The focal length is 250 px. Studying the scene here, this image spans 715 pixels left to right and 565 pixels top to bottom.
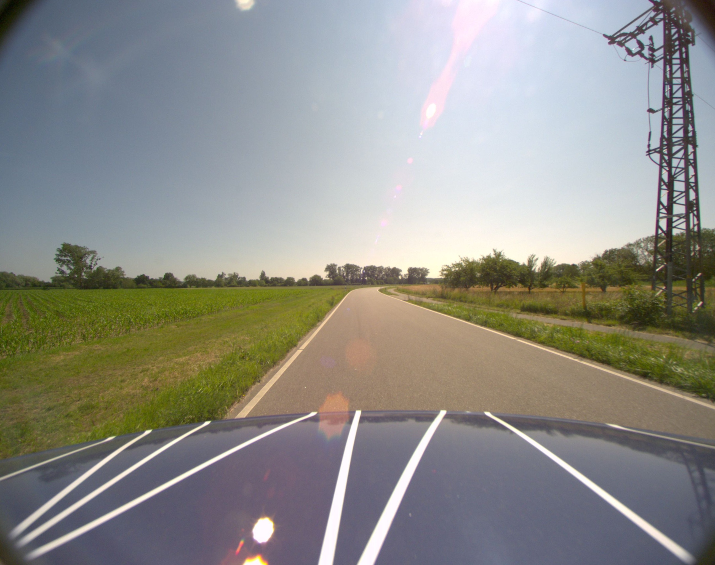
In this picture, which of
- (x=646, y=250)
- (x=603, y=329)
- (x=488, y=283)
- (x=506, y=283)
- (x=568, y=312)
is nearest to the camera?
(x=603, y=329)

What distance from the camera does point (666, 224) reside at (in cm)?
1046

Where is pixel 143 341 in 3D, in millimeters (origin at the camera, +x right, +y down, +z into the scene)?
(-9022, 2356, 10491)

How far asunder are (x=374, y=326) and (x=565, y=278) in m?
34.7

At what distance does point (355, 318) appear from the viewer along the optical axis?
12.2 metres

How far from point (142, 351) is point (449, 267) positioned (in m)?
33.9

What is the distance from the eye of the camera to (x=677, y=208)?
33.2 feet

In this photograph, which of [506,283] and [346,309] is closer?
[346,309]

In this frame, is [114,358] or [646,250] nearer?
[114,358]

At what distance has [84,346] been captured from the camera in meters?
9.05

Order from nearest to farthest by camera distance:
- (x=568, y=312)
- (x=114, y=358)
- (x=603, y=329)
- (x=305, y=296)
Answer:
(x=114, y=358) → (x=603, y=329) → (x=568, y=312) → (x=305, y=296)

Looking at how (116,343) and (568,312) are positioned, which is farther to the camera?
(568,312)

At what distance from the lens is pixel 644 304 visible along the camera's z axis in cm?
1039

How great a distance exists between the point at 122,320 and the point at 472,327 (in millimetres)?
19425

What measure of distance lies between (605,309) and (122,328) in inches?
926

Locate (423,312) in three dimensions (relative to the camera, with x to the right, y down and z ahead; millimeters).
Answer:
(3628, 1551, 14119)

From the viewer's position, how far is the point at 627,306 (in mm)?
10548

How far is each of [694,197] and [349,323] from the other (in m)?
13.9

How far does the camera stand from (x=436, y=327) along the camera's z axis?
950 cm

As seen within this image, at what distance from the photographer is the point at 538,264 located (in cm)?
3168

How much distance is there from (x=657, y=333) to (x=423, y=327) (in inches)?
334

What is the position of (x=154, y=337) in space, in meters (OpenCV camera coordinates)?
(-9.19, 2.33, 11.30)

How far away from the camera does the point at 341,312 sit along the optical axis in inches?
576
